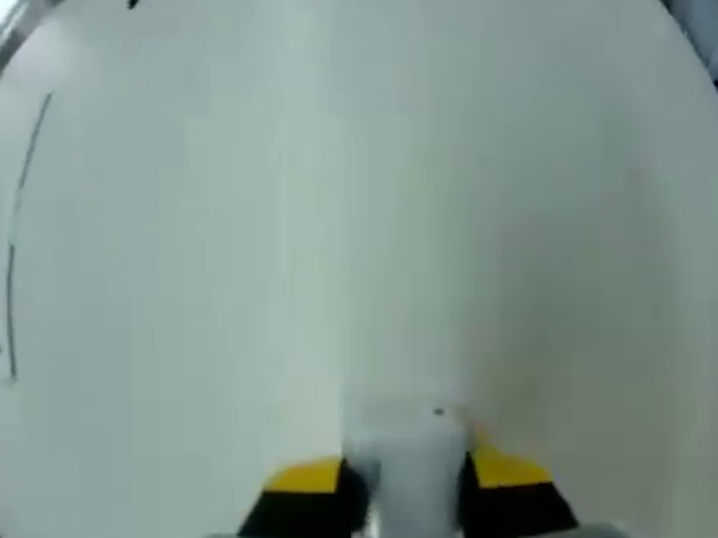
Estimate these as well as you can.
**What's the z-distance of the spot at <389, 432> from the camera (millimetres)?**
~96 millimetres

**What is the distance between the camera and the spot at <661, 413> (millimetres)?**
~95 millimetres

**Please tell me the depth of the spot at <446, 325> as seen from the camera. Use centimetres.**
~12.0 centimetres

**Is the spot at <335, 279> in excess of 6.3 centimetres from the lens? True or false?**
true

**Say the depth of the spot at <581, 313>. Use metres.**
~0.110 metres

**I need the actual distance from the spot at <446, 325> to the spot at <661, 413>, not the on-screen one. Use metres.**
~0.109 metres

